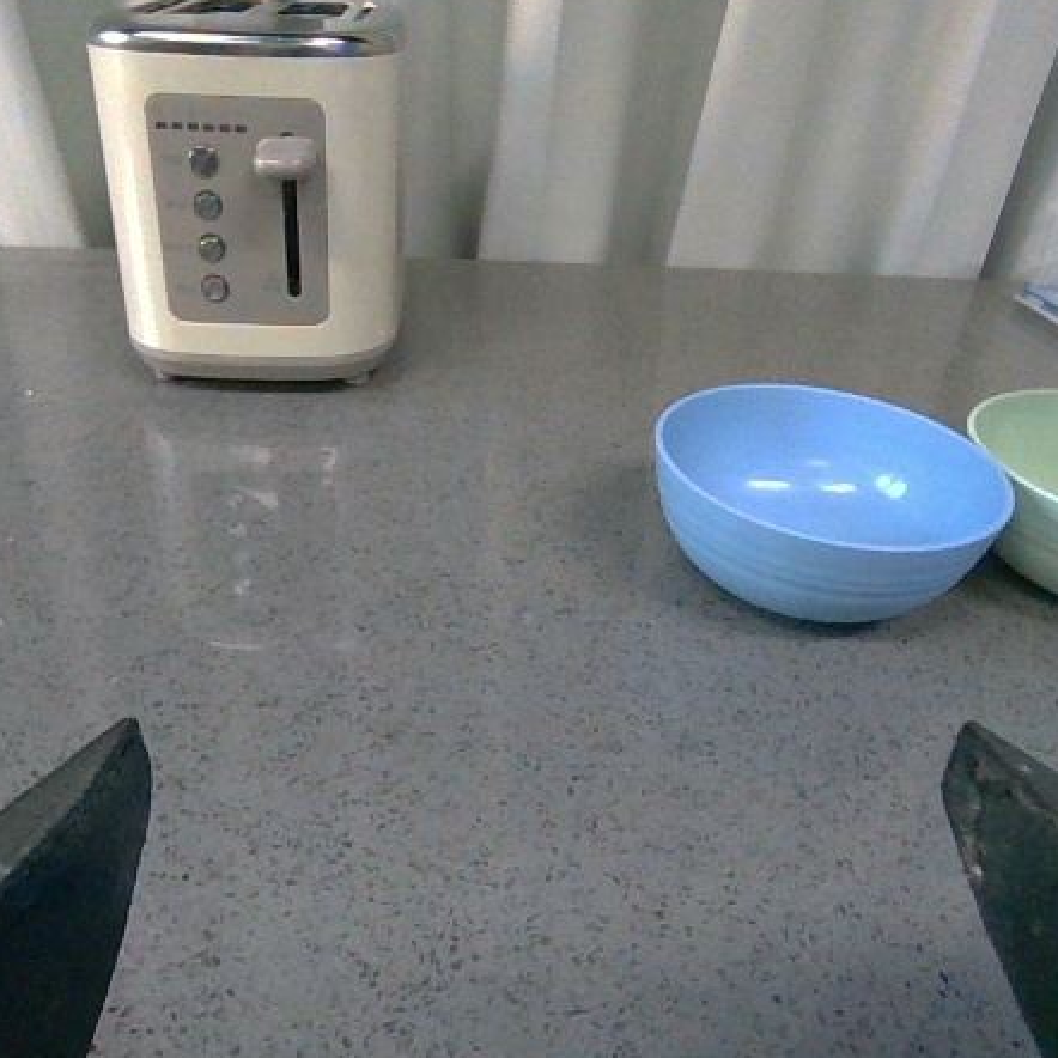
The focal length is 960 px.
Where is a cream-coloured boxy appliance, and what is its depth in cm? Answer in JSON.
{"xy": [250, 111], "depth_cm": 44.9}
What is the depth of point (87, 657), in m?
0.340
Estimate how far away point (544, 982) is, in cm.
23.9
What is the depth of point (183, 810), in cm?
28.2
